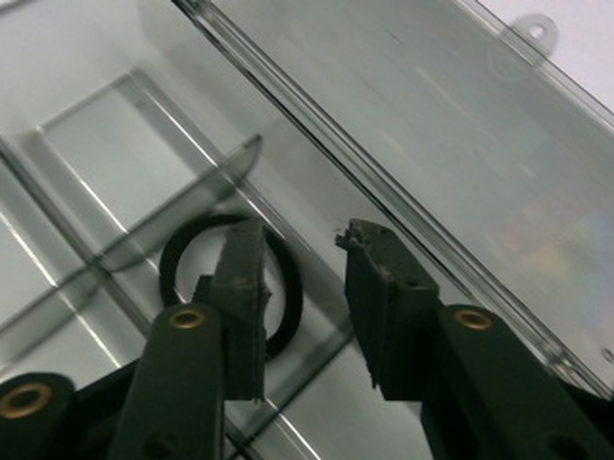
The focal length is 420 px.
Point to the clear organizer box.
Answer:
(459,144)

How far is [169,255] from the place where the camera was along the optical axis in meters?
0.127

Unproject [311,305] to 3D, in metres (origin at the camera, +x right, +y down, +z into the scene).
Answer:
(0.001, 0.024, 0.134)

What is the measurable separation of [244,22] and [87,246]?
107 mm

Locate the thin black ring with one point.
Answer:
(292,298)

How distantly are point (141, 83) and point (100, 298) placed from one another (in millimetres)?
79

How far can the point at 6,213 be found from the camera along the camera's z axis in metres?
0.125

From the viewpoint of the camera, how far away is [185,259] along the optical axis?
13.1 cm

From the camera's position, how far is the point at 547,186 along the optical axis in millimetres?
166

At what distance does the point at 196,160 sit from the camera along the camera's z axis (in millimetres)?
143

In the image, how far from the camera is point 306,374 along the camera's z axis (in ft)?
0.419

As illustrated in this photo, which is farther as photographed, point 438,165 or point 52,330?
point 438,165

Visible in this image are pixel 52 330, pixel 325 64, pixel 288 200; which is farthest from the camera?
pixel 325 64

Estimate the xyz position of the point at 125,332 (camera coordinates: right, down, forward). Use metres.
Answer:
(-0.055, 0.031, 0.121)

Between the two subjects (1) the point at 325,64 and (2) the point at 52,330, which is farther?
(1) the point at 325,64

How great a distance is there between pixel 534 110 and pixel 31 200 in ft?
0.628

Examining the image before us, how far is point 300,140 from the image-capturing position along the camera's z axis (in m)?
0.152

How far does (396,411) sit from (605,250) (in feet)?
0.328

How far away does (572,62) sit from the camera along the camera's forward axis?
0.188 m
